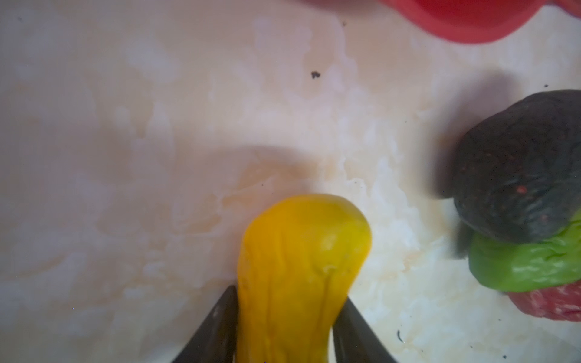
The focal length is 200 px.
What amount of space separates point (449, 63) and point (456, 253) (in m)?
0.117

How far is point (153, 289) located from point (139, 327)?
0.055 ft

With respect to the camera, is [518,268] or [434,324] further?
[434,324]

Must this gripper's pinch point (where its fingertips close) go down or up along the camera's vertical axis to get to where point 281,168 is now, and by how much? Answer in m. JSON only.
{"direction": "up", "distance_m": 0.056}

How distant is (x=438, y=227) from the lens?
0.440 feet

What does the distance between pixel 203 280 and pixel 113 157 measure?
0.060 metres

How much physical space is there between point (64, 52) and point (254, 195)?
0.081m

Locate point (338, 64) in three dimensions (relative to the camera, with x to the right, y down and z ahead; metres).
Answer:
(0.027, -0.053, 0.098)

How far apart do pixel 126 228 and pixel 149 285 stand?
0.025 m

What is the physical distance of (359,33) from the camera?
9.9 cm

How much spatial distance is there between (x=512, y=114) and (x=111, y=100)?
0.183 m

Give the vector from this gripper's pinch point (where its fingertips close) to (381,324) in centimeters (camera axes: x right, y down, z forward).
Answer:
(6.4, 3.5, 3.6)

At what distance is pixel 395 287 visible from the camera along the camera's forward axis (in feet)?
0.426

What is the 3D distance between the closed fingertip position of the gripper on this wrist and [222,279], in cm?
2.9

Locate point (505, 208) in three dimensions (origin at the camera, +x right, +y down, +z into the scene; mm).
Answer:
(97, 11, 88)

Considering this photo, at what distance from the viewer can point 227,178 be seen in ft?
0.294

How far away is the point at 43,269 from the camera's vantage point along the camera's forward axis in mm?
75

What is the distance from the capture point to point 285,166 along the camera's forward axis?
9.7 cm

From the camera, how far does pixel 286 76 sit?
0.091 metres

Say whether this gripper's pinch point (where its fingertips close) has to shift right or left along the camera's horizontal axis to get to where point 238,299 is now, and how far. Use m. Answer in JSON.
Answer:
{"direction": "left", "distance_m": 0.018}

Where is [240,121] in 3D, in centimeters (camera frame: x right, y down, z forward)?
(-1.8, -2.4, 8.8)

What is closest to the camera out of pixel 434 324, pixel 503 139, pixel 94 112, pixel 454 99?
pixel 94 112

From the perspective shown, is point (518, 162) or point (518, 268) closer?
point (518, 162)

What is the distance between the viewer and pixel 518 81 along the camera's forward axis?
0.137m

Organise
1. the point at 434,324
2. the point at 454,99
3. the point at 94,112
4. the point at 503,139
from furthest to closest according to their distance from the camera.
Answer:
the point at 434,324
the point at 454,99
the point at 503,139
the point at 94,112

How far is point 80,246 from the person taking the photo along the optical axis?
0.077m

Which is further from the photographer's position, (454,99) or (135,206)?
(454,99)
